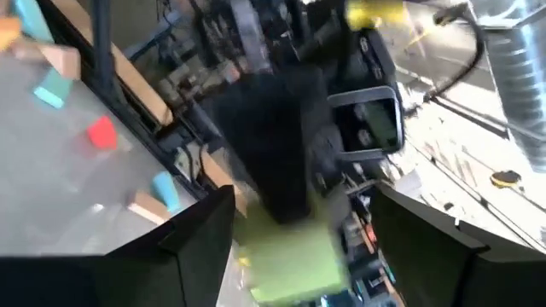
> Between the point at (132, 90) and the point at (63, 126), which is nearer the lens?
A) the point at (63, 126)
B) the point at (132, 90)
A
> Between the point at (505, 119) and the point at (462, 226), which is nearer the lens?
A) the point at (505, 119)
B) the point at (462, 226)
B
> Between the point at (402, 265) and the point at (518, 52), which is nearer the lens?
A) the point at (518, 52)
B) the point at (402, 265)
B
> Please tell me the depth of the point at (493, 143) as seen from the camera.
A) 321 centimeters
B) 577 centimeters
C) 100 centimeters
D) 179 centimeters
A
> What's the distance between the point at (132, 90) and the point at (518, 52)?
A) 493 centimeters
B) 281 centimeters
B
